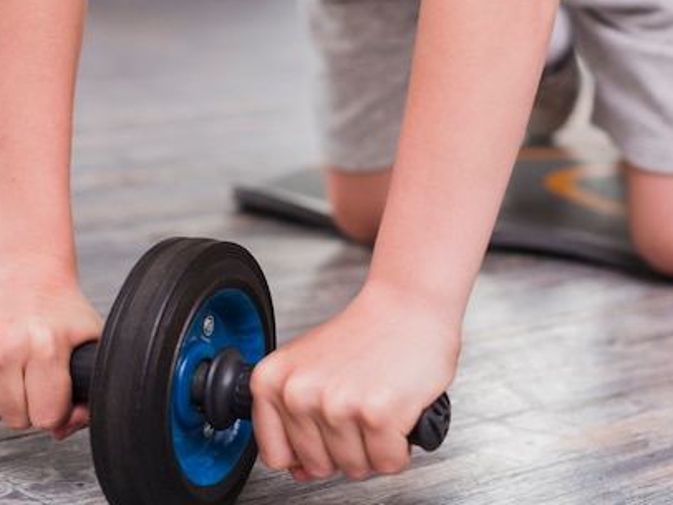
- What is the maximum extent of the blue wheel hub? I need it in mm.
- 105 millimetres.
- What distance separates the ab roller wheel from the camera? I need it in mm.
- 1028 millimetres.
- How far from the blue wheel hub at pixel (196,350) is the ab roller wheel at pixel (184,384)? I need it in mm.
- 22 millimetres.
